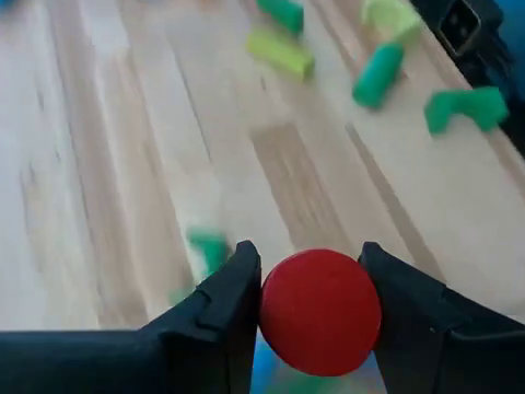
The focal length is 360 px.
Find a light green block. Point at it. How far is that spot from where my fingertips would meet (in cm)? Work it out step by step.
Where the fingertips would meet: pixel (307, 262), depth ≈ 11.0 cm
Light green block: pixel (272, 48), depth ≈ 36.8 cm
Forward = object depth - fingertip depth = 36.8 - 11.0 = 25.8 cm
Right of the fingertips ≈ -1.2 cm
Down from the fingertips ≈ -17.7 cm
Total distance = √(forward² + right² + down²) = √(25.8² + (-1.2)² + (-17.7)²) = 31.3 cm
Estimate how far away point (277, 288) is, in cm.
8.0
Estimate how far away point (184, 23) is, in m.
0.402
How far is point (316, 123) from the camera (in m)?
0.348
